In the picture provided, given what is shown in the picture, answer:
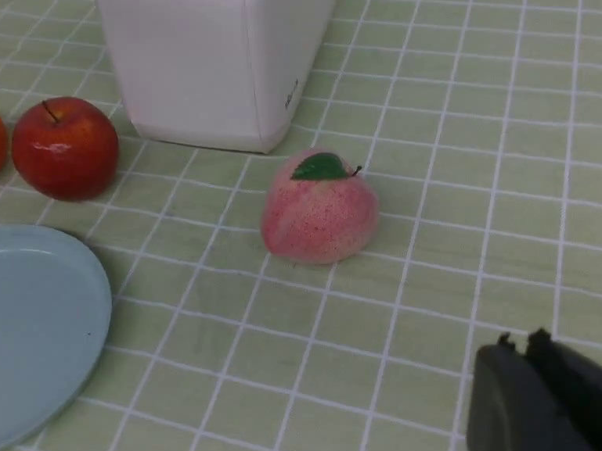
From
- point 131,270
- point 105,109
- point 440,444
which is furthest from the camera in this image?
point 105,109

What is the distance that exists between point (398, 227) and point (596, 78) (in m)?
0.223

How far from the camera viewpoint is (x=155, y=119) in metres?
0.549

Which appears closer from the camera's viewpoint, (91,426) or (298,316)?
(91,426)

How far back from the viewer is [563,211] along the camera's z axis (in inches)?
20.30

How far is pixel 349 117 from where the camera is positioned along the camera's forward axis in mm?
600

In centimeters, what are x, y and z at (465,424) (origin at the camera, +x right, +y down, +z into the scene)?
(9.4, 11.5, 42.1)

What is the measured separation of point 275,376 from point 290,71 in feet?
0.757

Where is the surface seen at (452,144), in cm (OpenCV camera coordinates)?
(11.8, -6.4, 56.9)

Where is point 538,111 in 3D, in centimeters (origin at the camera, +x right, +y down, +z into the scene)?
(18.7, -9.1, 58.4)

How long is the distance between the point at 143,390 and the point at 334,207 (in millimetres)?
170

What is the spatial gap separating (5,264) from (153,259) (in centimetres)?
11.4

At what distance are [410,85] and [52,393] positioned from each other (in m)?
0.383

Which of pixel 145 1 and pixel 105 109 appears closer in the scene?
pixel 145 1

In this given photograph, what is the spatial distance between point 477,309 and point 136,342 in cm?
22.6

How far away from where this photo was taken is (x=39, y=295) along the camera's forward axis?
501 mm

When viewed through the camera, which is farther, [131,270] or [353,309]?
[131,270]

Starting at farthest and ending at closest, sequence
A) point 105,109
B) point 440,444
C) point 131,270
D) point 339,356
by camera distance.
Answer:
point 105,109 → point 131,270 → point 339,356 → point 440,444

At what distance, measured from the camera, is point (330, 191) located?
0.453 meters

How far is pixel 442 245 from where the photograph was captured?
50.5 cm

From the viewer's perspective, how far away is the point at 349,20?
691mm

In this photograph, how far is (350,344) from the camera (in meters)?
0.461

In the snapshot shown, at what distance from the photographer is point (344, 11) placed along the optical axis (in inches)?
27.62
